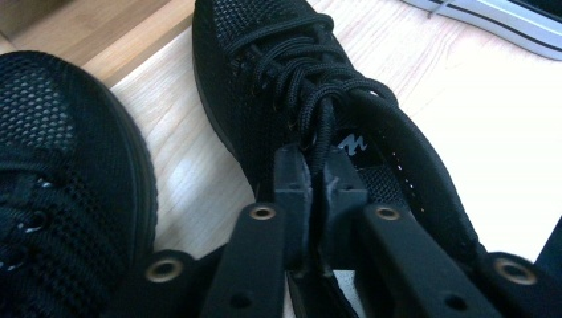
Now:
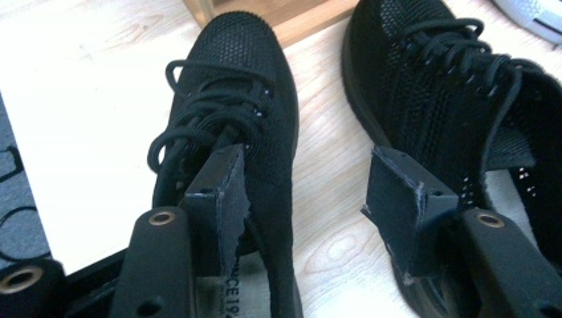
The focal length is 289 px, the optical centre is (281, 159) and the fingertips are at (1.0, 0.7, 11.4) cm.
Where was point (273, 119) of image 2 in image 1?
[64, 224]
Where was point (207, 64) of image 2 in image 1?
out of view
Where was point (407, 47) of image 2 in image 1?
[241, 67]
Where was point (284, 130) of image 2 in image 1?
[100, 222]
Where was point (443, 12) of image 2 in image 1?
[287, 6]
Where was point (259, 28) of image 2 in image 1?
[45, 74]
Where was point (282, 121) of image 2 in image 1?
[90, 212]
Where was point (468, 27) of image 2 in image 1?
[314, 26]
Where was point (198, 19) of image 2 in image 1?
out of view
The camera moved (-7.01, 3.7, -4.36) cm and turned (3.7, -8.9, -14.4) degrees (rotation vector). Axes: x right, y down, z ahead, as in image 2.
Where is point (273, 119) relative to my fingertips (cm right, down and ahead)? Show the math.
Same point in image 1: (64, 224)
Lens distortion: small
Corrected for the turn = (64, 224) rotated by (-3.7, 8.9, 14.4) degrees = (115, 190)
Disparity in x = 115 - 273 = -158 px
Pixels from centre = 115 - 281 = -166 px
Depth = (focal length * move right - pixels from centre * move ahead) / disparity = (289 * (-7.01) - (-166) * (-4.36)) / (-158) = (-2025.89 - 723.76) / (-158) = -2749.65 / (-158) = 17.4 cm
Right of the camera = (x - centre x) * depth / focal length = (273 - 281) * 17.4 / 289 = -0.5 cm
Down from the camera = (y - centre y) * depth / focal length = (119 - 159) * 17.4 / 289 = -2.4 cm
From the fingertips = (right, down, depth) - fingertips = (-0.5, -2.4, 17.4) - (1.0, 0.7, 11.4) = (-1.5, -3.1, 6.0) cm
Between the fingers? no
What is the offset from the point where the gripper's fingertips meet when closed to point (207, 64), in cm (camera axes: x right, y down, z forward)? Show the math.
Same point in image 1: out of view, so can't triangulate
Estimated depth ~ 17.9 cm
Right of the camera = (x - centre x) * depth / focal length = (207 - 281) * 17.9 / 289 = -4.6 cm
Down from the camera = (y - centre y) * depth / focal length = (64 - 159) * 17.9 / 289 = -5.9 cm
From the fingertips = (right, down, depth) - fingertips = (-4.6, -5.9, 17.9) - (1.0, 0.7, 11.4) = (-5.6, -6.6, 6.5) cm
Between the fingers? no
